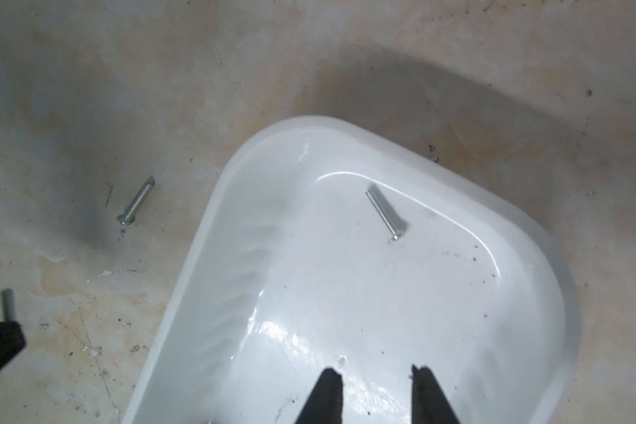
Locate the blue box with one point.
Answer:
not found
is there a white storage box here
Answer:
yes
